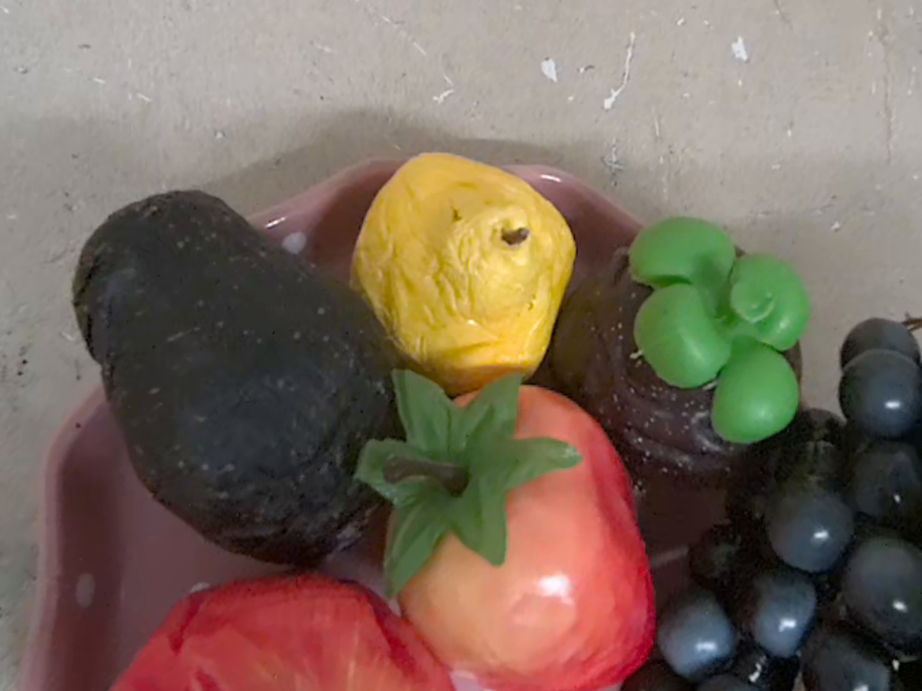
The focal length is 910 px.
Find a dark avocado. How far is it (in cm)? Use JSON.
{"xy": [231, 377], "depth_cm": 17.4}
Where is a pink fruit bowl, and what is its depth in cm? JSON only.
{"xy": [83, 586], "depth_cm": 19.7}
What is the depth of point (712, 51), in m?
0.31
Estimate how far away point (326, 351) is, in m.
0.18
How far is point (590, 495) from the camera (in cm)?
18.2
